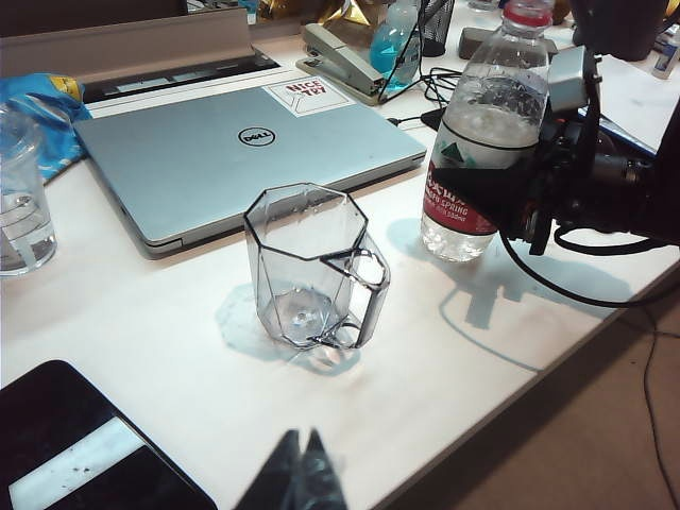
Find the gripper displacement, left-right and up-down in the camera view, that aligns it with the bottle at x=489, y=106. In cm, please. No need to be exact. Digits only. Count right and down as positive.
[11, -1]
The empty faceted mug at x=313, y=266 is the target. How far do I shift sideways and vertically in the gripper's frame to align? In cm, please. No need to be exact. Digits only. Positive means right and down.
[-1, 7]
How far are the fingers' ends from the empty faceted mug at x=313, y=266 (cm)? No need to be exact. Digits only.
20
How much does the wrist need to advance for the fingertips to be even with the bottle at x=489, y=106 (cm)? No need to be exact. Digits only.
29
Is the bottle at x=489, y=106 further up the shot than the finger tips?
yes
